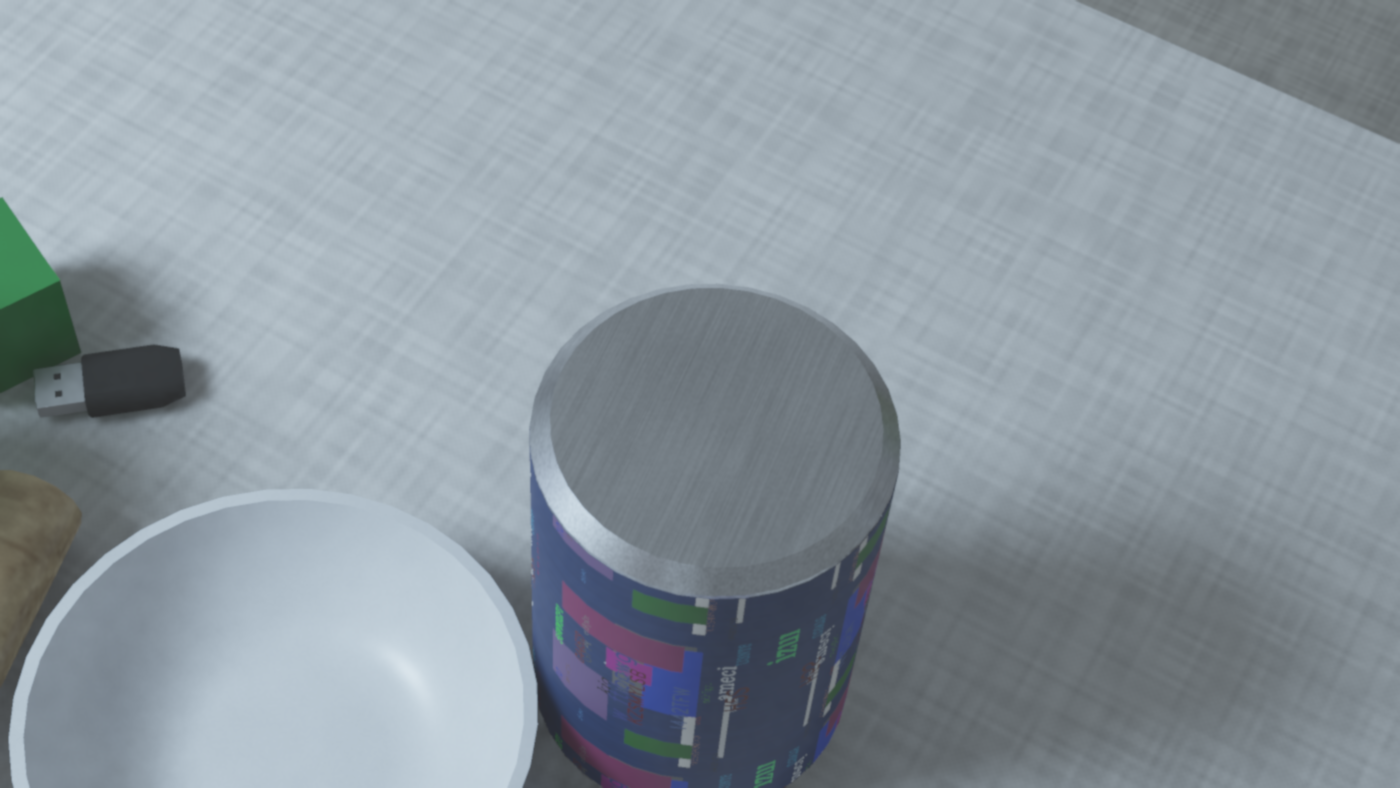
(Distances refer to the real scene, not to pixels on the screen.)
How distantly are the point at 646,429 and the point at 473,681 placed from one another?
102 millimetres

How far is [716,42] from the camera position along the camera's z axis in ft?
2.170

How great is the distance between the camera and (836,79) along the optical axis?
0.656 metres

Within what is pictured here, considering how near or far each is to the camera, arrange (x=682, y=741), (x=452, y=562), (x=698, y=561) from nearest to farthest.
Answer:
(x=698, y=561) → (x=682, y=741) → (x=452, y=562)

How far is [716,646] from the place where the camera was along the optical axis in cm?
45.7

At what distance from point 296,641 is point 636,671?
10.9cm

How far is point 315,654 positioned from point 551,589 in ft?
0.301

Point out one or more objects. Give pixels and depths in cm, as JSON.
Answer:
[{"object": "plug", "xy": [112, 382], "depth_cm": 57.5}]

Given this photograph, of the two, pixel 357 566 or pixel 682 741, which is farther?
pixel 357 566

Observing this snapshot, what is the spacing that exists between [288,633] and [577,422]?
12.4cm

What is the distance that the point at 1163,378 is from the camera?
0.604 metres

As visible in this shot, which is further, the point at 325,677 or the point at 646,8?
the point at 646,8

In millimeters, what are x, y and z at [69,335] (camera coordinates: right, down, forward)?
(-159, -15, 583)

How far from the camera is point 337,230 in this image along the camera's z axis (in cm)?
61.7

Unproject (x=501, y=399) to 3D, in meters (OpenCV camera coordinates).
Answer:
(-0.051, 0.001, 0.590)

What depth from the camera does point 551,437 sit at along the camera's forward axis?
45.3 centimetres

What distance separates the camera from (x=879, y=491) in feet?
1.485

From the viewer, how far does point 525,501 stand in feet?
1.880
